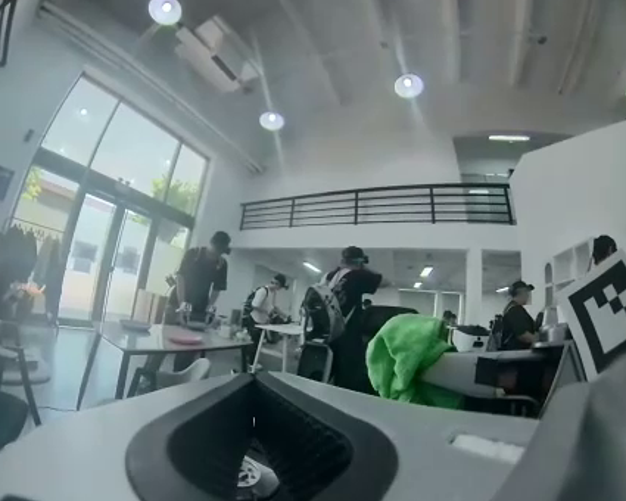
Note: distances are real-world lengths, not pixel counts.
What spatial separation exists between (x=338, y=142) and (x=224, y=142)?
264.9 centimetres

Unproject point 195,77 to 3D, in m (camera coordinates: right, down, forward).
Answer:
(-2.156, -3.605, 3.447)

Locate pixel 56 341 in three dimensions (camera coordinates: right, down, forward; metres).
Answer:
(-3.043, 1.134, 1.441)

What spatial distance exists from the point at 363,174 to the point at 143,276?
482.0 centimetres

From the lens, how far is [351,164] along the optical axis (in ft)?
15.885

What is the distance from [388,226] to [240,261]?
3.581 metres

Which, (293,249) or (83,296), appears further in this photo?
(293,249)

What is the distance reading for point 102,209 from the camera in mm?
2591

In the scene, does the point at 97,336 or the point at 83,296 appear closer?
the point at 97,336

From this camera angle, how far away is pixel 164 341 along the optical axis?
1.100 m

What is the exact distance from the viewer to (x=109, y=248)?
270.9cm

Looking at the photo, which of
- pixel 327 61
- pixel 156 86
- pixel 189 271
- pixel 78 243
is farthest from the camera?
pixel 327 61

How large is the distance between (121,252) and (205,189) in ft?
7.675

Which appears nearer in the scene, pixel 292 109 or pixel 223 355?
pixel 223 355

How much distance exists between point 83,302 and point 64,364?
1559 millimetres

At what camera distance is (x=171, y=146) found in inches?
151.91

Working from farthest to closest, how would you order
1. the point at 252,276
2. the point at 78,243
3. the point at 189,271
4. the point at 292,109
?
the point at 252,276 → the point at 292,109 → the point at 78,243 → the point at 189,271

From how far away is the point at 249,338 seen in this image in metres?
1.730

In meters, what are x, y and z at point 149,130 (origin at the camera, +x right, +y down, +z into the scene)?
(-3.099, -2.502, 3.350)

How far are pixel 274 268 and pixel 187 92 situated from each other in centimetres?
509.2

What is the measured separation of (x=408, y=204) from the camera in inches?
168.20

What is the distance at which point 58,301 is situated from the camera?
1.768 m

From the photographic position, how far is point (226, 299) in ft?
16.240
